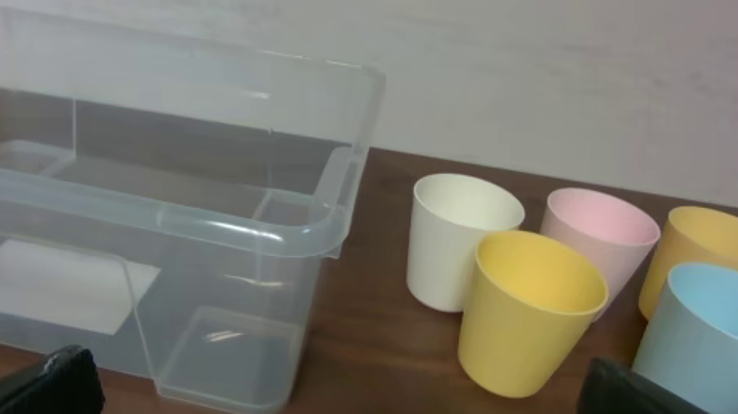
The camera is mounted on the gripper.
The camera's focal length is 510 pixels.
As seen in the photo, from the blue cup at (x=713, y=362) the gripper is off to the left.
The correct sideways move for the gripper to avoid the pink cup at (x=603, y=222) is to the left.
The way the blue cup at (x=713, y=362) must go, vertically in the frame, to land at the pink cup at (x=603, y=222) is up.
